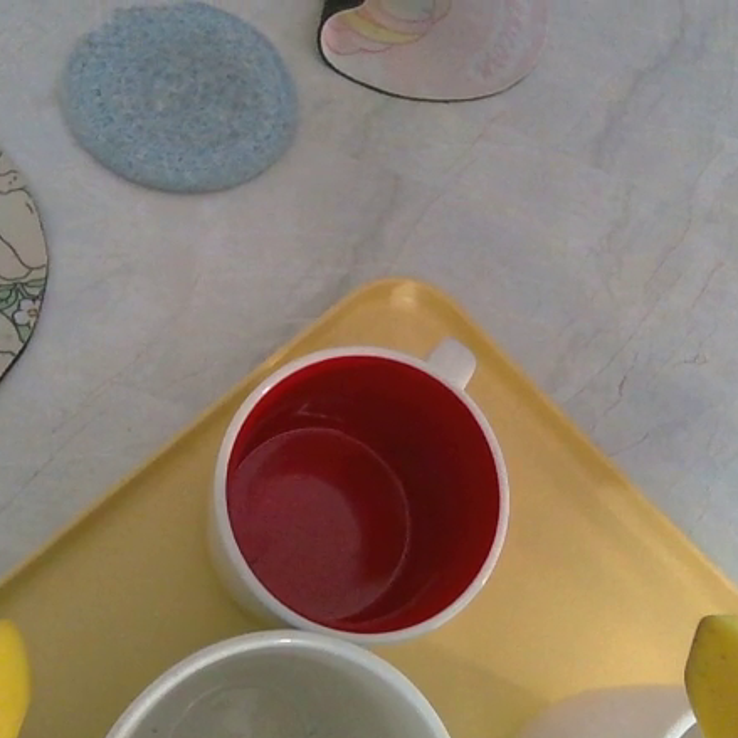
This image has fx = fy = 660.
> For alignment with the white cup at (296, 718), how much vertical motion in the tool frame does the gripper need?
12.4 cm down
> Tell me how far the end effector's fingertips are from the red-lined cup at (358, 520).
~16.3 cm
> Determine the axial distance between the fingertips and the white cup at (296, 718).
~8.9 cm
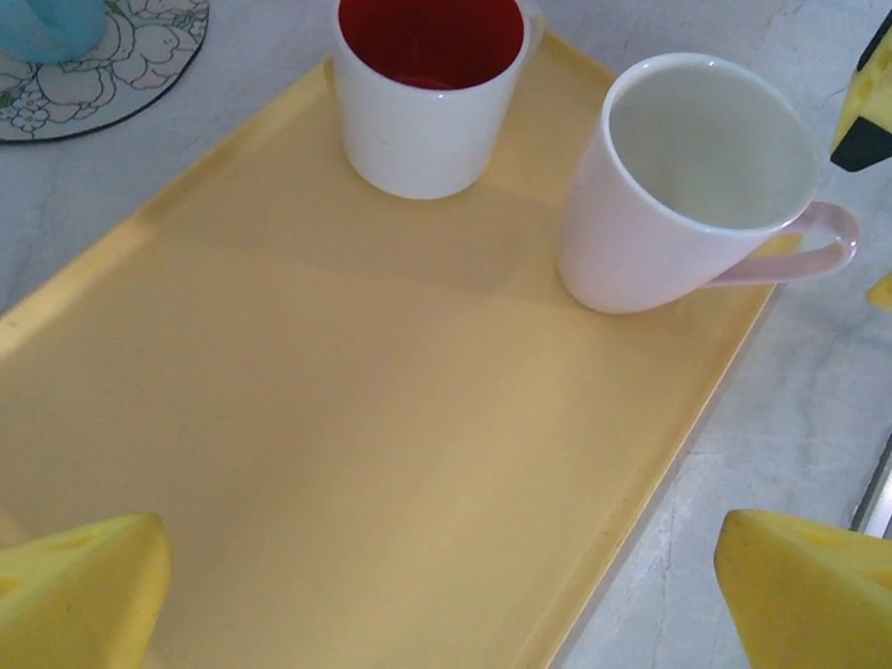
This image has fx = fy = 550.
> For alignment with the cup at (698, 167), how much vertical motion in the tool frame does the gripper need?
3.5 cm up
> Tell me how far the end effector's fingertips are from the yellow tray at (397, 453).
~15.5 cm
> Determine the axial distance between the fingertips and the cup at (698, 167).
~17.2 cm
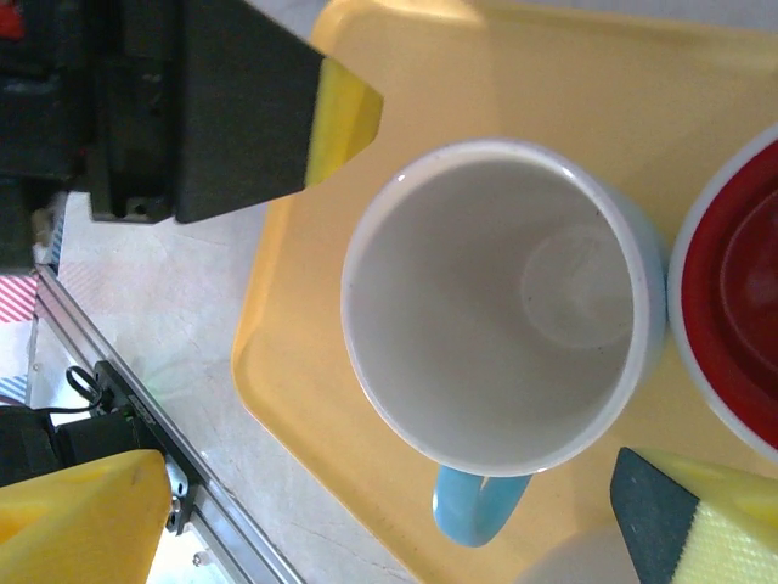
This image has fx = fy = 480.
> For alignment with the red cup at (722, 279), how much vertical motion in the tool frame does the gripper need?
0.6 cm up
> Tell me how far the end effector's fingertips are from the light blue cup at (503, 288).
~12.6 cm
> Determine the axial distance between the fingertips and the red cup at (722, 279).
~7.9 cm
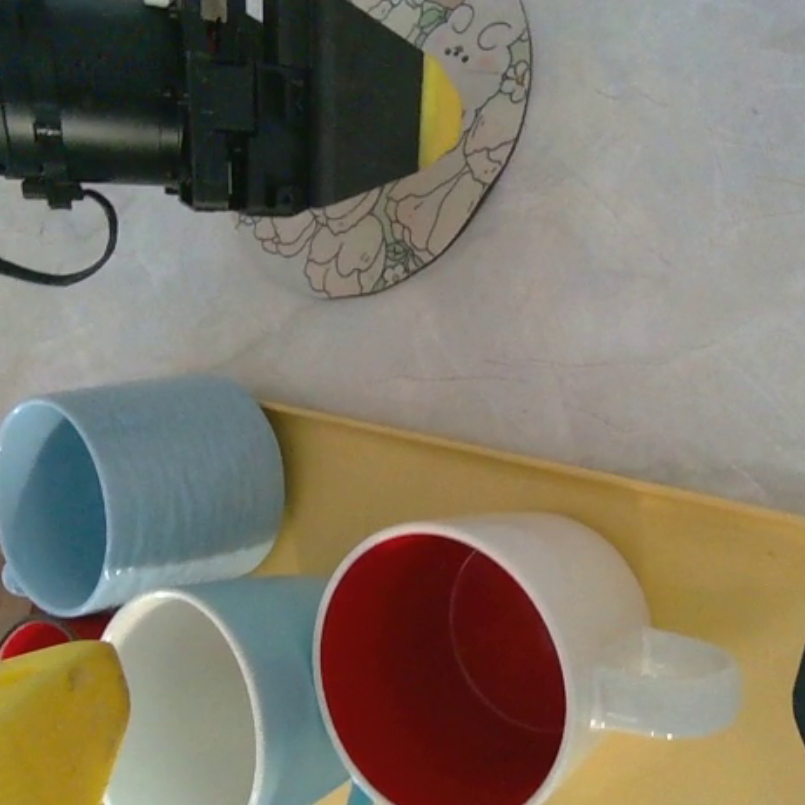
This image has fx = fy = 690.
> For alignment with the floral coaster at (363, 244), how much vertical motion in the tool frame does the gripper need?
0.3 cm up
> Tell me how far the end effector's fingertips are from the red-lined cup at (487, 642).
~17.4 cm
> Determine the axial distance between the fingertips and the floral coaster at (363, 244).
~25.4 cm
